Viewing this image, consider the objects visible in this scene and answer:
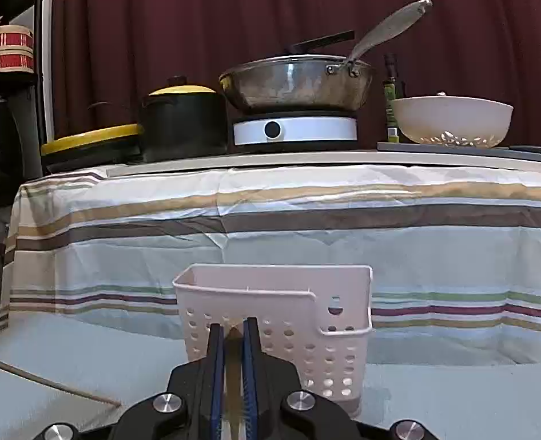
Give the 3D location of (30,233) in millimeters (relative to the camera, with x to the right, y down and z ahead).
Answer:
(-581, 23, 708)

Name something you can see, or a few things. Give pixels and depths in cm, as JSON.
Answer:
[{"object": "basket", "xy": [287, 318], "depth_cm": 29.3}]

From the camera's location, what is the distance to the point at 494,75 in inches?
31.20

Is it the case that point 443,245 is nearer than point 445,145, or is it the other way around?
point 443,245

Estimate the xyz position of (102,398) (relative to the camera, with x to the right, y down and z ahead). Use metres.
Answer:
(-0.191, 0.205, 0.330)

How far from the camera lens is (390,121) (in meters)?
0.820

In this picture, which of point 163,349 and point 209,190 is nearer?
point 163,349

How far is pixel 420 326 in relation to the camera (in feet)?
1.535

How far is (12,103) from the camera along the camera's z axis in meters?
0.948

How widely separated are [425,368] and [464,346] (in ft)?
0.416

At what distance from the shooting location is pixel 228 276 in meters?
0.362

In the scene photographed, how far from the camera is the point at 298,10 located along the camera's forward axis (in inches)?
36.65

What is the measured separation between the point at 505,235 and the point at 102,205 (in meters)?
0.667

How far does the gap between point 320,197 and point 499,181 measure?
0.863ft

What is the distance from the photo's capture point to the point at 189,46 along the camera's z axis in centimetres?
103.6

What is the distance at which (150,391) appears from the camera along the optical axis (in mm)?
355

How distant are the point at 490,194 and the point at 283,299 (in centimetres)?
33.1
